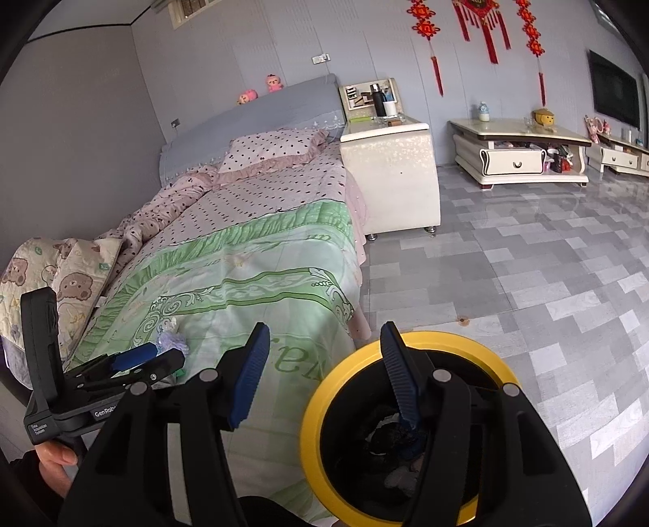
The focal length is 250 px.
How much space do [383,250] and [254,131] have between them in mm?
1451

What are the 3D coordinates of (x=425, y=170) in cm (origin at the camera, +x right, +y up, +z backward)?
(49.1, 45.5, -109.9)

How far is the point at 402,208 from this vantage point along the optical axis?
1.25 metres

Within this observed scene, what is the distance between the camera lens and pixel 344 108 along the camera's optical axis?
170.5 cm

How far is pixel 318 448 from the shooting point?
232 mm

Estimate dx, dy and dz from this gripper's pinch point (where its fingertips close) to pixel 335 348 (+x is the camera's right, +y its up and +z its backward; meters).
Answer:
(0.018, -0.123, -0.323)

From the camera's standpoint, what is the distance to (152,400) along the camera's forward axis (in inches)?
2.38

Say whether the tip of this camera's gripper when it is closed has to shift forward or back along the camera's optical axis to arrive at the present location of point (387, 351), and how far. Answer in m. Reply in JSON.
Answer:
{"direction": "back", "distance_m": 0.023}

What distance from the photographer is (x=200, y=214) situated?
4.209ft

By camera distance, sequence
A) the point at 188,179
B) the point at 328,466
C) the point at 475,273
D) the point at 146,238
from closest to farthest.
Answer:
1. the point at 328,466
2. the point at 475,273
3. the point at 146,238
4. the point at 188,179

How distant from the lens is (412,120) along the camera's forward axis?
3.701ft

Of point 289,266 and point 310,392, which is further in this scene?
point 289,266

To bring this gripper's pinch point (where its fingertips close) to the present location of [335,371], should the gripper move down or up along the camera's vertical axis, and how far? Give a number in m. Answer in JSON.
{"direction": "down", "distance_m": 0.104}

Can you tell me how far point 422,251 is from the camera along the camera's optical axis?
1.22m

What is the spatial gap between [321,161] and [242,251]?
2.821 feet

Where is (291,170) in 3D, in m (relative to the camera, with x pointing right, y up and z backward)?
(-0.208, 0.567, -1.435)

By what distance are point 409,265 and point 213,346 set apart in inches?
38.19

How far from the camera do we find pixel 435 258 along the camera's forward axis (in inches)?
45.31

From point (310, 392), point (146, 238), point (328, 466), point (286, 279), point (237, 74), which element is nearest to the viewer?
point (328, 466)

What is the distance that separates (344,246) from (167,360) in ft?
1.82

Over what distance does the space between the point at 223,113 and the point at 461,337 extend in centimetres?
252.8

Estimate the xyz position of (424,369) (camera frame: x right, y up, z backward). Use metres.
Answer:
(0.037, -0.040, -0.082)

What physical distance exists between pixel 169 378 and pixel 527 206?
6.506 feet

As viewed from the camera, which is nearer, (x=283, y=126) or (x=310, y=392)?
(x=310, y=392)

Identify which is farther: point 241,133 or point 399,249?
point 241,133

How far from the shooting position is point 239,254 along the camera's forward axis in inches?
27.60

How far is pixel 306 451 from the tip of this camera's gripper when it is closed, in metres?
0.20
